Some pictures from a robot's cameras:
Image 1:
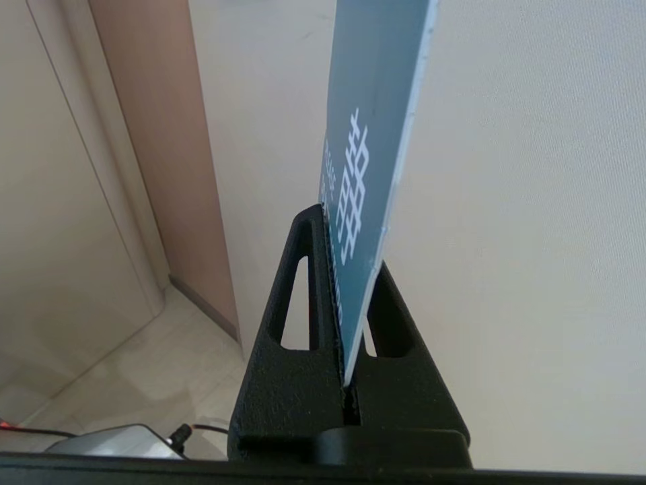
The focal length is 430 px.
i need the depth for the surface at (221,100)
About 51.1cm
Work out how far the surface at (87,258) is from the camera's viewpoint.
About 83.6cm
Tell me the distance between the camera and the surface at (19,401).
About 83.2cm
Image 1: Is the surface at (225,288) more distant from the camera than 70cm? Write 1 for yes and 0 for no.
1
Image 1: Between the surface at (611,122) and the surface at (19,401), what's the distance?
About 104.3cm
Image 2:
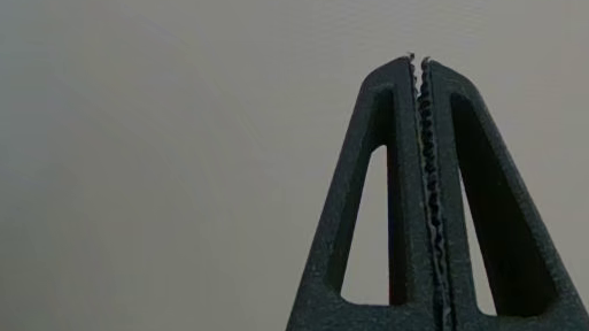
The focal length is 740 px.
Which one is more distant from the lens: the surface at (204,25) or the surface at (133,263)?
The surface at (133,263)
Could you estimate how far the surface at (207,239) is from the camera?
About 65.8cm
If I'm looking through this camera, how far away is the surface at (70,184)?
About 64.1cm
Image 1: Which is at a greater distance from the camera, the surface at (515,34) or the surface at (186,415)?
The surface at (186,415)
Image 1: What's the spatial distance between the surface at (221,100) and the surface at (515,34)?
About 33.6cm
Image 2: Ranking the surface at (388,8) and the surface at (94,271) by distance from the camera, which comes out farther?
The surface at (94,271)
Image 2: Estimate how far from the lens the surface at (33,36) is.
About 55.3cm
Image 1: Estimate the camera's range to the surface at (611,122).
About 27.7cm
